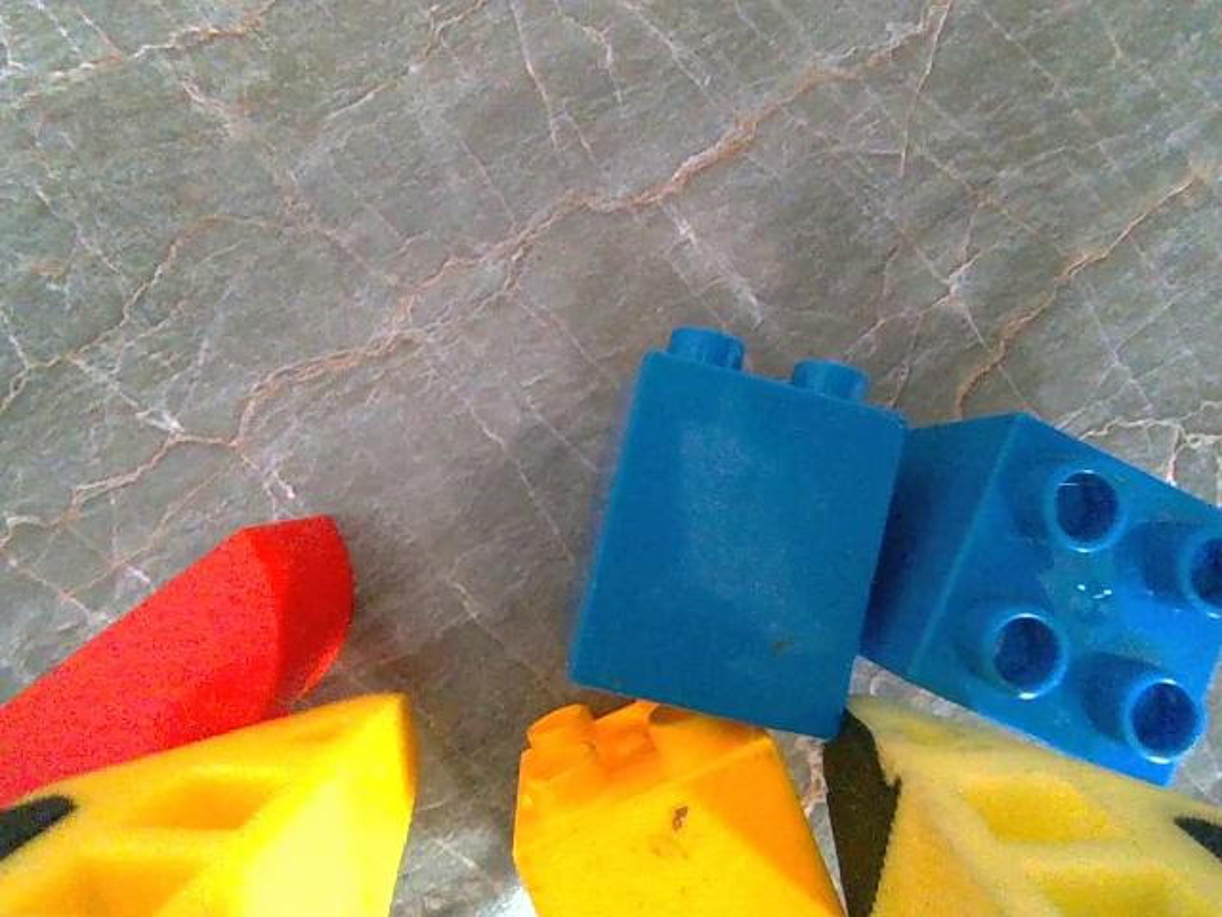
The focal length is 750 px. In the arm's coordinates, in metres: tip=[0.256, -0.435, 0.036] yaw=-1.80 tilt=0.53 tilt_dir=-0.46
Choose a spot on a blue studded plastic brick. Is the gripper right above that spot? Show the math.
Blue studded plastic brick: at (736, 554)
Going straight down, the gripper lands at: (611, 738)
Gap right in the picture ≈ 0.013 m
Gap up in the picture ≈ 0.024 m
Picture right, in the arm's axes = (cos(yaw), sin(yaw)) = (cos(-1.80), sin(-1.80)) = (-0.227, -0.974)
Picture up, in the arm's axes = (-sin(yaw), cos(yaw)) = (0.974, -0.227)
Move = gap right · picture right + gap up · picture up = 0.013 · (-0.227, -0.974) + 0.024 · (0.974, -0.227) = (0.020, -0.018) m
Target = tip + move = (0.256, -0.435) + (0.020, -0.018) = (0.276, -0.453) m
Distance to move = √(0.020² + (-0.018)²) = 0.027 m
Lined up (within 0.02 m)? 0.027 ≥ 0.02, so no
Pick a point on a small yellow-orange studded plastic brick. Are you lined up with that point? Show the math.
Small yellow-orange studded plastic brick: at (669, 812)
Going straight down, the gripper lands at: (611, 738)
Gap right in the picture ≈ 0.005 m
Gap up in the picture ≈ -0.004 m
Picture right, in the arm's axes = (cos(yaw), sin(yaw)) = (cos(-1.80), sin(-1.80)) = (-0.227, -0.974)
Picture up, in the arm's axes = (-sin(yaw), cos(yaw)) = (0.974, -0.227)
Move = gap right · picture right + gap up · picture up = 0.005 · (-0.227, -0.974) + (-0.004) · (0.974, -0.227) = (-0.005, -0.004) m
Target = tip + move = (0.256, -0.435) + (-0.005, -0.004) = (0.251, -0.439) m
Distance to move = √((-0.005)² + (-0.004)²) = 0.006 m
Lined up (within 0.02 m)? 0.006 < 0.02, so yes
